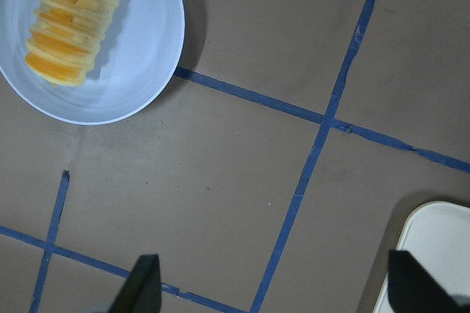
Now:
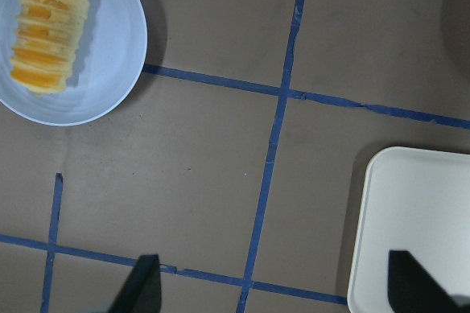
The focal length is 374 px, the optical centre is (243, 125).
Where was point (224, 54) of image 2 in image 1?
[266, 68]
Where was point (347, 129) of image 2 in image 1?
[392, 172]
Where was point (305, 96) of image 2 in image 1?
[351, 129]
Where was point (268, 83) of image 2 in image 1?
[311, 108]
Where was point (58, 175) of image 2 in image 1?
[65, 172]
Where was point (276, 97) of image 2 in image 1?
[317, 125]
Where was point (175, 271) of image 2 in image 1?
[176, 293]
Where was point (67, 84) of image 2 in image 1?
[86, 77]
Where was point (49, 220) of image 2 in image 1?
[50, 218]
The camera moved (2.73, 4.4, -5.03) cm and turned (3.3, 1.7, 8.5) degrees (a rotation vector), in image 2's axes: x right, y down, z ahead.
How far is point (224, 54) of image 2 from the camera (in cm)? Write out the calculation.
Same point in image 1: (266, 68)
Lens distortion: small
Corrected for the turn = (266, 68) rotated by (-3.3, -1.7, -8.5) degrees = (248, 88)
Parallax in y = 88 - 54 = 34 px
Pixels from centre = 88 - 125 = -37 px
Depth = (focal length * move down - pixels from centre * move ahead) / parallax = (374 * 4.4 - (-37) * (-5.03)) / 34 = (1645.6 - 186.11) / 34 = 1459.49 / 34 = 42.9 cm
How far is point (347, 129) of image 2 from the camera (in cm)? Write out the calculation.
Same point in image 1: (392, 172)
Lens distortion: small
Corrected for the turn = (392, 172) rotated by (-3.3, -1.7, -8.5) degrees = (387, 172)
Parallax in y = 172 - 129 = 43 px
Pixels from centre = 172 - 125 = 47 px
Depth = (focal length * move down - pixels from centre * move ahead) / parallax = (374 * 4.4 - 47 * (-5.03)) / 43 = (1645.6 - (-236.41)) / 43 = 1882.01 / 43 = 43.8 cm
